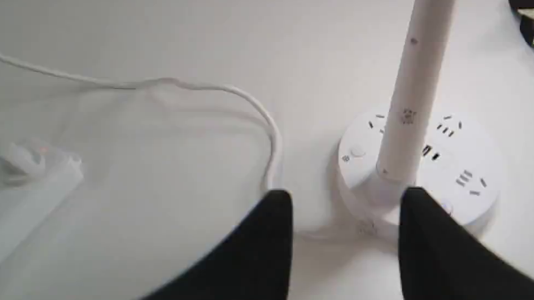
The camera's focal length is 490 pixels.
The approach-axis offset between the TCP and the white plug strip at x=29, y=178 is 26 centimetres.
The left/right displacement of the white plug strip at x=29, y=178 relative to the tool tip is 25 centimetres left.
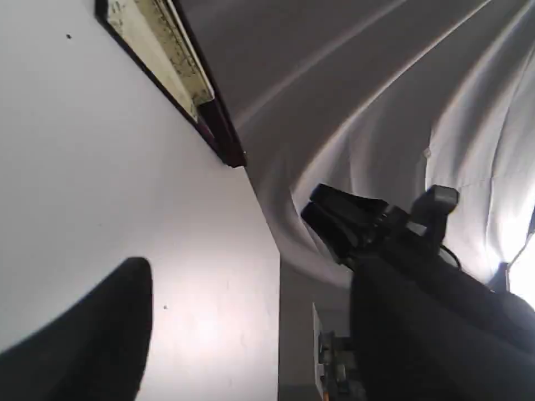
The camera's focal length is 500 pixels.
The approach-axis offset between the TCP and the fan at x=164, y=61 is 39 centimetres.
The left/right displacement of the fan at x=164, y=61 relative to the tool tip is 8 centimetres left.
